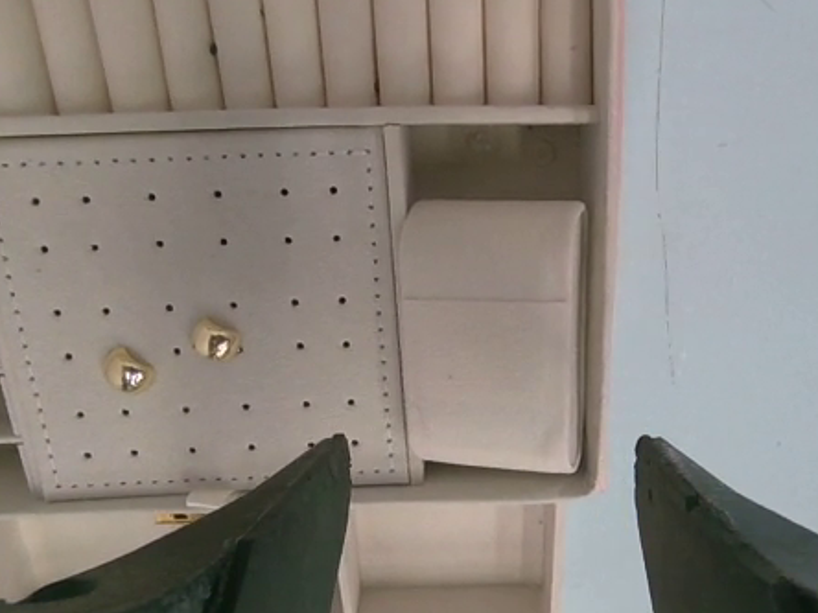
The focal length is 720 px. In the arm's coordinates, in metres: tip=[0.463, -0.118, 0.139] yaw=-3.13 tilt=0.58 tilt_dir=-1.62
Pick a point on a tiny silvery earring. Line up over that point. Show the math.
Tiny silvery earring: pixel (216, 343)
Spot straight below the gripper: (484, 380)
Error right in the image ≈ -0.070 m
Error up in the image ≈ 0.012 m
Image right, in the arm's axes = (cos(yaw), sin(yaw)) = (cos(-3.13), sin(-3.13)) = (-1.000, -0.012)
Image up, in the arm's axes = (-sin(yaw), cos(yaw)) = (0.012, -1.000)
Move = error right × image right + error up × image up = -0.070 × (-1.000, -0.012) + 0.012 × (0.012, -1.000) = (0.070, -0.011) m
Target = tip + move = (0.463, -0.118) + (0.070, -0.011) = (0.533, -0.129) m
Distance to move = √(0.070² + (-0.011)²) = 0.071 m
Lined up before the move (within 0.02 m)? 0.071 ≥ 0.02, so no
